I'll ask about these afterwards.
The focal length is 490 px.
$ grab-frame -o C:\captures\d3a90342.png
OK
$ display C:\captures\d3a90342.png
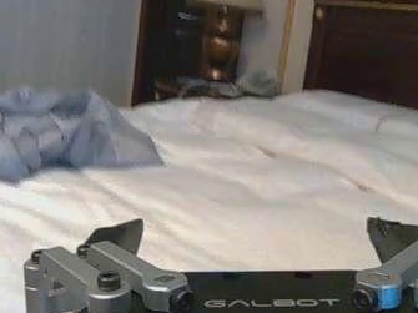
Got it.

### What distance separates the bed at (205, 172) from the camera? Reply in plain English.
1.11 metres, roughly.

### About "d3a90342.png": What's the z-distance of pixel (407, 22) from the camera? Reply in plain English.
It's about 2.08 metres away.

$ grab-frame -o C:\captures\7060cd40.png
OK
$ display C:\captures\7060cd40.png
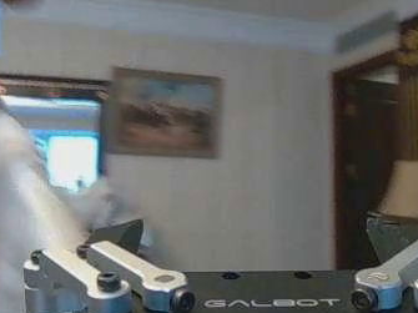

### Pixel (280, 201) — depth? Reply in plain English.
About 3.85 metres.

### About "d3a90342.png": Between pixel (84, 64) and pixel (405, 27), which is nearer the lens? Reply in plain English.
Pixel (405, 27) is the nearer one.

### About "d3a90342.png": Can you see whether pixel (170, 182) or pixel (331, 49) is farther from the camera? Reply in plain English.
That's pixel (331, 49).

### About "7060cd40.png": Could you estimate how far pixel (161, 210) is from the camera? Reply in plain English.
3.56 metres, roughly.

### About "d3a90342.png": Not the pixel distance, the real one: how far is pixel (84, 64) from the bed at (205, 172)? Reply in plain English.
Just about 2.82 metres.

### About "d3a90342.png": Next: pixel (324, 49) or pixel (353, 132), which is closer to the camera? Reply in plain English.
Pixel (353, 132) is closer.

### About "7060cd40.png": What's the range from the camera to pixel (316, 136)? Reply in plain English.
3.97 metres.

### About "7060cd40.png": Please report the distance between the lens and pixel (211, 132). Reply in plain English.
About 3.70 metres.

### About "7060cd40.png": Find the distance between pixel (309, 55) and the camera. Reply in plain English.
The camera is 3.99 metres from pixel (309, 55).

